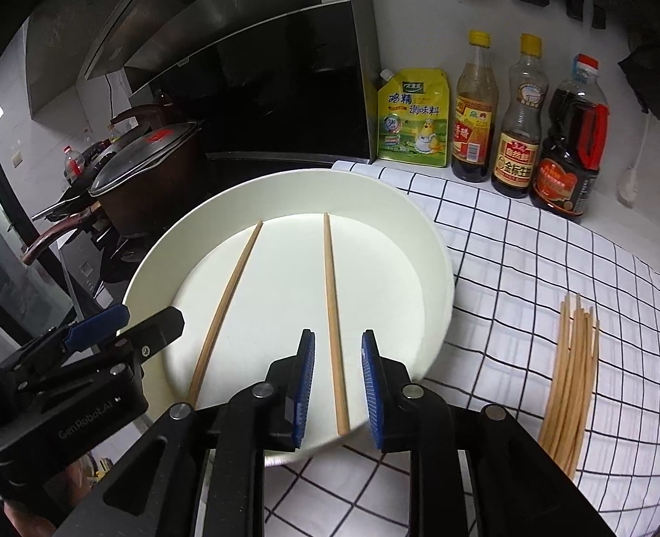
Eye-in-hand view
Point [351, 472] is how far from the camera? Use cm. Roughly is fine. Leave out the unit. 16
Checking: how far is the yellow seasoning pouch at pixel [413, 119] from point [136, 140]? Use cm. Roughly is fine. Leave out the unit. 44
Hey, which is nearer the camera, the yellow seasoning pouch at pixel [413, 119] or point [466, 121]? point [466, 121]
